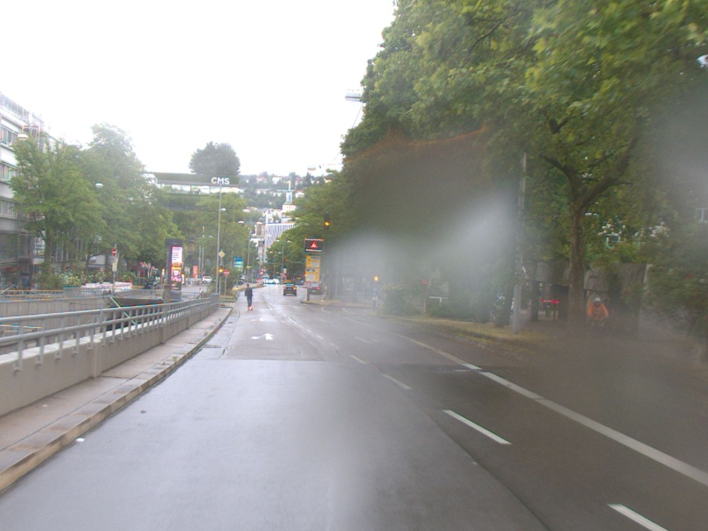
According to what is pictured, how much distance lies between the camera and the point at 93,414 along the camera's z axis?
10.7 meters

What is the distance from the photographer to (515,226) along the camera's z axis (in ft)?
106

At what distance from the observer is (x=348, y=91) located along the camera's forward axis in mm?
33651

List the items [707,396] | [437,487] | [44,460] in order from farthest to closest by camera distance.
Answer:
[707,396]
[44,460]
[437,487]

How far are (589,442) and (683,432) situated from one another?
5.13 feet

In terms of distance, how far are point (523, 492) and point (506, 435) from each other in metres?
3.29

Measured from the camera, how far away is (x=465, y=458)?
29.9 feet

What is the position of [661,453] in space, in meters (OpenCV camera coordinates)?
(3.15, 1.84, 9.76)

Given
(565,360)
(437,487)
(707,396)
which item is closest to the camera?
(437,487)

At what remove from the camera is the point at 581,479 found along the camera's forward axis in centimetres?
809

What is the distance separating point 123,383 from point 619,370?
10021 millimetres

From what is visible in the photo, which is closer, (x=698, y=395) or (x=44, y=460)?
(x=44, y=460)

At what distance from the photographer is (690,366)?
1815 cm

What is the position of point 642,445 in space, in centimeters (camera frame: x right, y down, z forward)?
(312, 185, 1029)

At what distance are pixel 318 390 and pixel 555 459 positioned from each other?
6840 millimetres

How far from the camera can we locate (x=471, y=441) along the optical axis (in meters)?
10.3

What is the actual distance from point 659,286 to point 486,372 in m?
3.84

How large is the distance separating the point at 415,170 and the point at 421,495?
26.4 meters

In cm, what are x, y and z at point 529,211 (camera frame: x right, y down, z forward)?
(671, -198, 3650)

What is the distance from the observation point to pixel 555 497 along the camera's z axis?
7438mm

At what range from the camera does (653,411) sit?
1358 centimetres

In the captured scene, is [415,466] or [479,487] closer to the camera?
[479,487]

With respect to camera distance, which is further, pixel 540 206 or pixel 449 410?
pixel 540 206
